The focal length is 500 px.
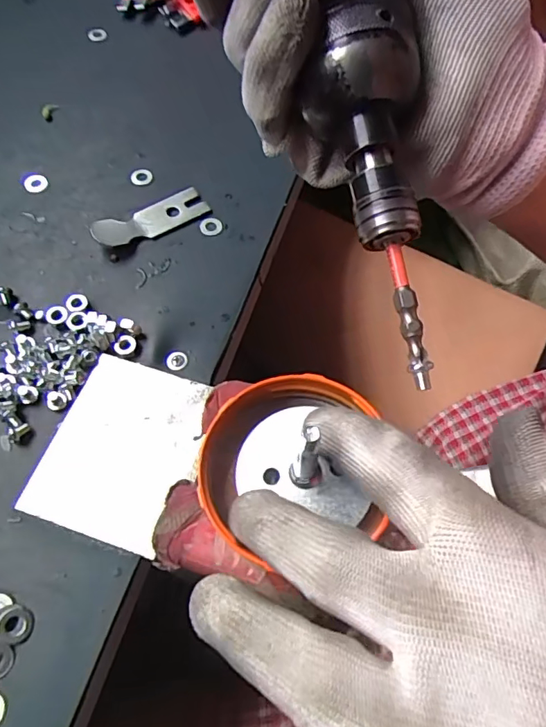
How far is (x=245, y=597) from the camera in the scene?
131 millimetres

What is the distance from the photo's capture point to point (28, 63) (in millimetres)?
337

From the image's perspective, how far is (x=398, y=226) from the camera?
0.148 meters

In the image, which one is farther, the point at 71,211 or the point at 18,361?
the point at 71,211

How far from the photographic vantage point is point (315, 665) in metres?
0.111

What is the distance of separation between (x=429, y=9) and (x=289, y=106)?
5.2 cm

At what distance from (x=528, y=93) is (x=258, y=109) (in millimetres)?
88

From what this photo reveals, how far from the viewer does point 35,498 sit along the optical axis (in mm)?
201

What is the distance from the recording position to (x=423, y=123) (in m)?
0.163

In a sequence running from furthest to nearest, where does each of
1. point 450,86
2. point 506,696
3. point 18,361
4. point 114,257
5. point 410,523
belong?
point 114,257 > point 18,361 > point 450,86 > point 410,523 > point 506,696

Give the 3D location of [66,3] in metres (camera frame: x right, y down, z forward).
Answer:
(-0.146, -0.255, 0.357)

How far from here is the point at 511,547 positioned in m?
0.117

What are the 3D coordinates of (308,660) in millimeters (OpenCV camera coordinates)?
(8, 66, 112)

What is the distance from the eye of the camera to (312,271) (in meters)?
0.357

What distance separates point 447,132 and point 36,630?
0.224m

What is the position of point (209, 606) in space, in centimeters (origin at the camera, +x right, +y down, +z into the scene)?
(-1.7, 6.4, 13.3)

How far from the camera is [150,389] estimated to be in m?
0.224

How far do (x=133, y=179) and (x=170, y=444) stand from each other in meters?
0.164

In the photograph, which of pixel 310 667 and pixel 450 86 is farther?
pixel 450 86

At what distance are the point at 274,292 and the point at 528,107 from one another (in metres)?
0.220

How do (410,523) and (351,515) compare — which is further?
(351,515)

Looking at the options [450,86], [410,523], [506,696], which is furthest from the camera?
[450,86]

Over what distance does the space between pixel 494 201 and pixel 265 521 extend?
138 millimetres
